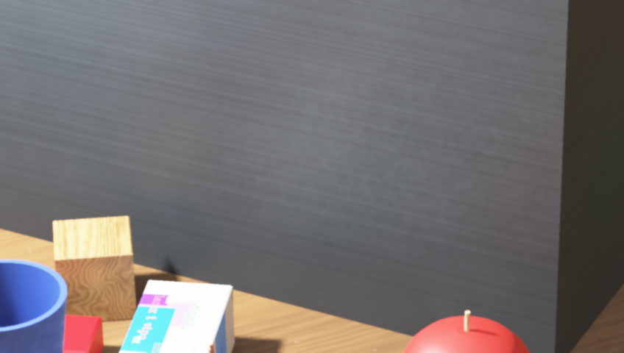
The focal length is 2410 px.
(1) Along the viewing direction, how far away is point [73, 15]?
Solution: Approximately 1.28 meters.
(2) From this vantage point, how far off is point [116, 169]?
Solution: Approximately 1.32 meters.
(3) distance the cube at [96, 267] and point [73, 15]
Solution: Approximately 0.13 meters.
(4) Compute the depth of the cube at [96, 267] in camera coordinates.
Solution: Approximately 1.27 meters.
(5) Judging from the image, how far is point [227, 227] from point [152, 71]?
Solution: Approximately 0.09 meters.
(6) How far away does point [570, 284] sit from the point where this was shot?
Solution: Approximately 1.23 meters.
